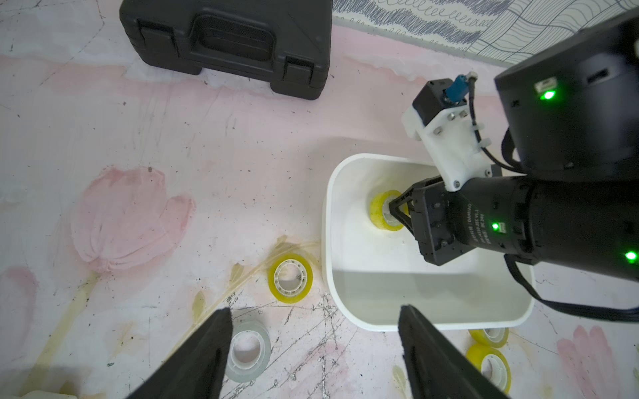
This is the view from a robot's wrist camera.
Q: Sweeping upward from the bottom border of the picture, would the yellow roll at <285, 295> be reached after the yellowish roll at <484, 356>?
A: yes
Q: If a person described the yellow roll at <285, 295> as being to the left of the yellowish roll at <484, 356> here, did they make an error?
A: no
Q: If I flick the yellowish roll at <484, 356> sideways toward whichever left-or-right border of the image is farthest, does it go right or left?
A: left
